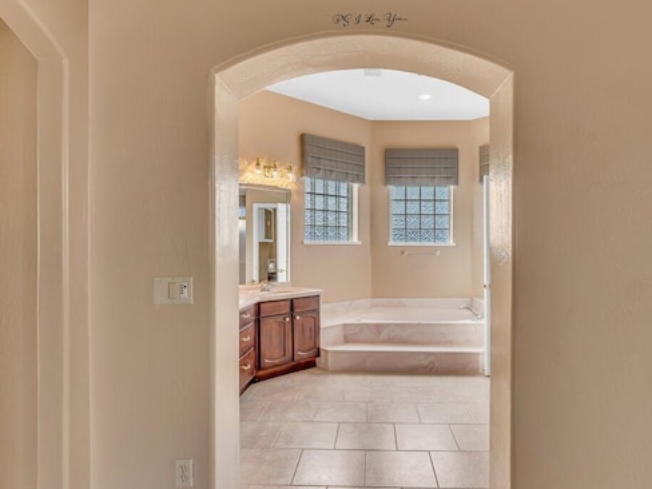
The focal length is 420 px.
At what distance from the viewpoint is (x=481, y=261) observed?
558 centimetres

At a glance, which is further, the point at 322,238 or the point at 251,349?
the point at 322,238

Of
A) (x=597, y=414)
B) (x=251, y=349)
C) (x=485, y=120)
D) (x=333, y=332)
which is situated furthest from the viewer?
(x=485, y=120)

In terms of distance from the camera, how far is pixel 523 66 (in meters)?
1.69

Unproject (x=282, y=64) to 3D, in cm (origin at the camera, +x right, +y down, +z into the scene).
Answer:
(-20, -84, 199)

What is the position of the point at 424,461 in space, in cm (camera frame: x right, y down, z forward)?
(62, 136, 254)

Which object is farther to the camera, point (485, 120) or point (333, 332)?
point (485, 120)

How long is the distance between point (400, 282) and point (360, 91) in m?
2.62

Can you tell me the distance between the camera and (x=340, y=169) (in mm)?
5419

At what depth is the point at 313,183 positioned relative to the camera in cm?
535

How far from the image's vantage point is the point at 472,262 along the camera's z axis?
18.8 ft

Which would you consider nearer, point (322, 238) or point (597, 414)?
point (597, 414)

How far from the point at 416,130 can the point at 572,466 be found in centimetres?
489

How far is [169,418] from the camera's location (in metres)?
1.84

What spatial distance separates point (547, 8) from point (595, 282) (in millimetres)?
1168

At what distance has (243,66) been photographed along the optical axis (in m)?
1.88

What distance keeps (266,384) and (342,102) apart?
3.41 meters

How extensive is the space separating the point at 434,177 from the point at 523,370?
4346 millimetres

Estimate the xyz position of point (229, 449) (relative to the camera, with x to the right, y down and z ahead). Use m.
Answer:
(-0.46, 0.98, 2.02)

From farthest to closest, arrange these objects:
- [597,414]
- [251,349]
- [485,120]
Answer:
[485,120] > [251,349] > [597,414]

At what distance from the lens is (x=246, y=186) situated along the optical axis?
461 centimetres

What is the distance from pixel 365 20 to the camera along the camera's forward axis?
1777 mm

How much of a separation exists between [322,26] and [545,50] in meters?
0.95
